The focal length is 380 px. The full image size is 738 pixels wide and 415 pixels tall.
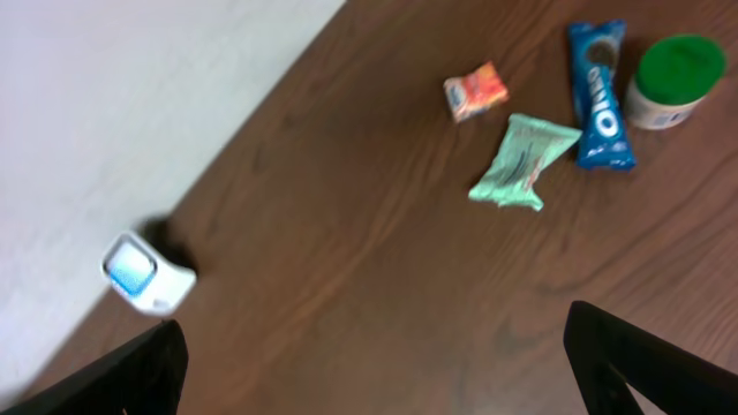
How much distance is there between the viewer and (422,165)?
53.8 cm

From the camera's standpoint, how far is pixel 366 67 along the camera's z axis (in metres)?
0.624

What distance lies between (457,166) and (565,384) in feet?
0.948

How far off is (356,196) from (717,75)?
420mm

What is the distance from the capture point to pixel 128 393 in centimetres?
7.3

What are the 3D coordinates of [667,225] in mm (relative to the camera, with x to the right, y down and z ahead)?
(331, 21, 406)

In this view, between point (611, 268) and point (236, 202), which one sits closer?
point (611, 268)

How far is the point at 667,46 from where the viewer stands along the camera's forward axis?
0.369m

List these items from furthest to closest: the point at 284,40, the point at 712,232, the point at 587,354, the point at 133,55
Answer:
the point at 284,40
the point at 133,55
the point at 712,232
the point at 587,354

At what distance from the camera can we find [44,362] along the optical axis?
721 mm

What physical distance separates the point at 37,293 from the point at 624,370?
2.677 feet

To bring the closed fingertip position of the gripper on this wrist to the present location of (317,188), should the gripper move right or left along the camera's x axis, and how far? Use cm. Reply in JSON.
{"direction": "left", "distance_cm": 7.6}

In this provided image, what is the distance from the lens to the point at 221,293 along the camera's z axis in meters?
0.609

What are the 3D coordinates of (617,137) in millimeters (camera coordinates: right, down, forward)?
(280, -76, 412)

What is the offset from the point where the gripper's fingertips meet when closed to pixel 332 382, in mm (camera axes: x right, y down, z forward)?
(-44, 202, 406)

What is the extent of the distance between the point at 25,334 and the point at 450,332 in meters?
0.731

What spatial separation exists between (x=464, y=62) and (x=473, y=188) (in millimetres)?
211

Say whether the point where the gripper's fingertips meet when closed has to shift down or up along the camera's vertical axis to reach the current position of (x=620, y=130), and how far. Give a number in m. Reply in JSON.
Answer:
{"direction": "up", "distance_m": 0.119}

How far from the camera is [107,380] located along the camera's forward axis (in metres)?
0.067

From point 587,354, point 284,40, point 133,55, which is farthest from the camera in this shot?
point 284,40

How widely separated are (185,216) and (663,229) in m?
0.717

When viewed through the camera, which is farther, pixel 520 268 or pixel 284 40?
pixel 284 40

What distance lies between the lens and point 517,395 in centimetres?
41.7

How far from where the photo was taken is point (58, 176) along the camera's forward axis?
0.525 metres

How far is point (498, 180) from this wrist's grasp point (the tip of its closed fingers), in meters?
0.404

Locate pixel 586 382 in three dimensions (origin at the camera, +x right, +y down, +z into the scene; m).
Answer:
(0.051, 0.041, 0.086)
